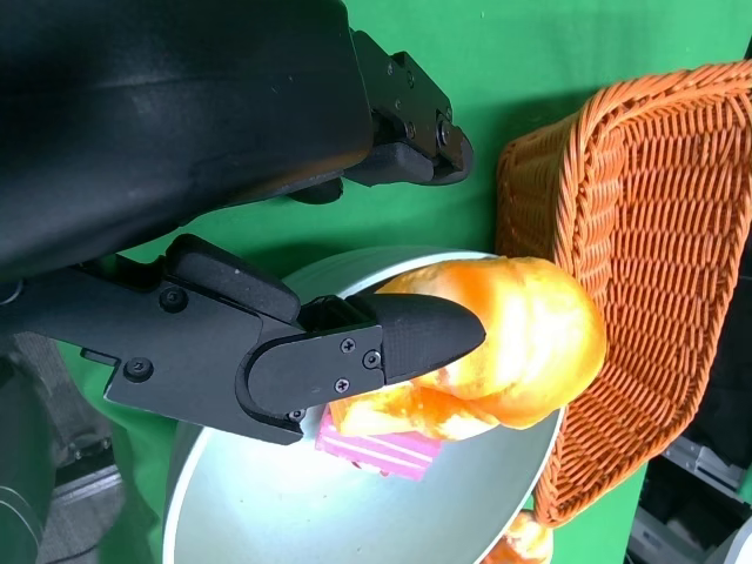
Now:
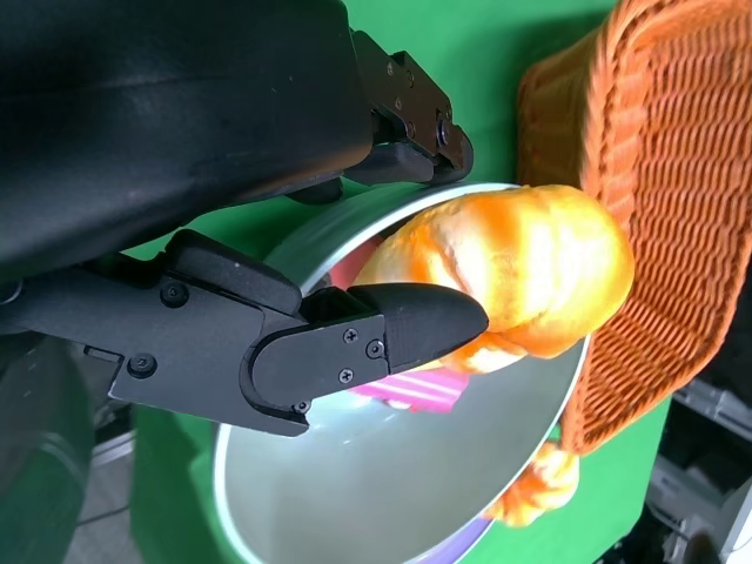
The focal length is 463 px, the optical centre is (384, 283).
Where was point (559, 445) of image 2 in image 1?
[534, 516]
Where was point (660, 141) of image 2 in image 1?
[636, 212]
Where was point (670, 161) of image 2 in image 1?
[645, 231]
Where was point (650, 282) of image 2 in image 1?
[626, 347]
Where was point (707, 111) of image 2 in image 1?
[680, 187]
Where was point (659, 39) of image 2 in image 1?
[633, 120]
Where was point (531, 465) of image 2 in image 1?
[505, 537]
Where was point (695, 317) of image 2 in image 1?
[670, 385]
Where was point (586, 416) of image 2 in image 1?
[562, 485]
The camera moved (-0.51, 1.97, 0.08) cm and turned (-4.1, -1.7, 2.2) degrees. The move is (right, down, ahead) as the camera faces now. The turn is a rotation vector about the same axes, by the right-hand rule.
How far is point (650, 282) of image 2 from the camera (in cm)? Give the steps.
In image 1: (626, 347)
Lens distortion: small
Without the rotation = (626, 347) rotated by (4.1, 1.7, -2.2) degrees = (644, 305)
Shift in y = 305 - 282 = 23 px
Pixels from centre = 305 - 283 = 22 px
Depth = (focal length · move down - pixels from centre · move ahead) / shift = (463 · 1.97 - 22 · 0.08) / 23 = (912.11 - 1.76) / 23 = 910.35 / 23 = 39.6 cm
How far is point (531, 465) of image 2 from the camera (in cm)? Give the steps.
In image 1: (505, 537)
Lens distortion: small
Without the rotation = (505, 537) rotated by (4.1, 1.7, -2.2) degrees = (524, 492)
Shift in y = 492 - 465 = 27 px
Pixels from centre = 492 - 283 = 209 px
Depth = (focal length · move down - pixels from centre · move ahead) / shift = (463 · 1.97 - 209 · 0.08) / 27 = (912.11 - 16.72) / 27 = 895.39 / 27 = 33.2 cm
